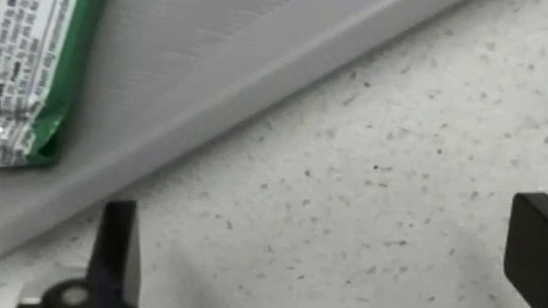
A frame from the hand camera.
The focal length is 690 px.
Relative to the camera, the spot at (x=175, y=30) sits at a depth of 0.20 meters.
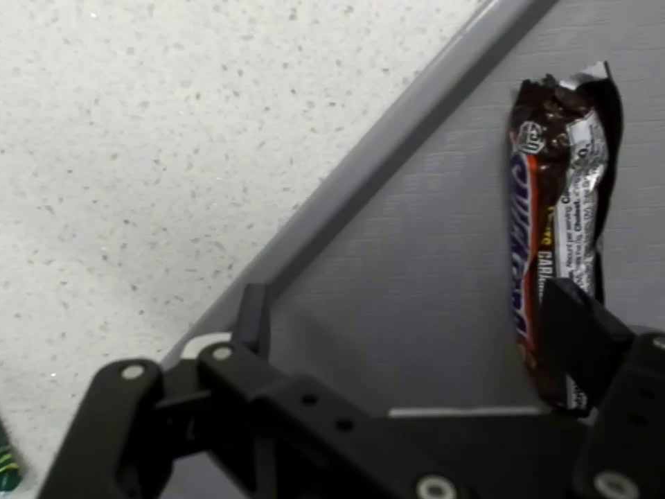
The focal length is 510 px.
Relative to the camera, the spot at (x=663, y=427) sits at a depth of 0.08 meters.
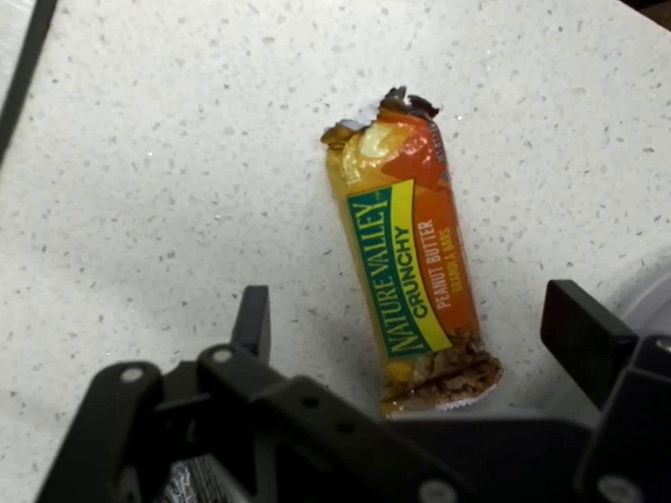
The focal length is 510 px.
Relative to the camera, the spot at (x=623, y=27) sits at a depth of 0.20 meters.
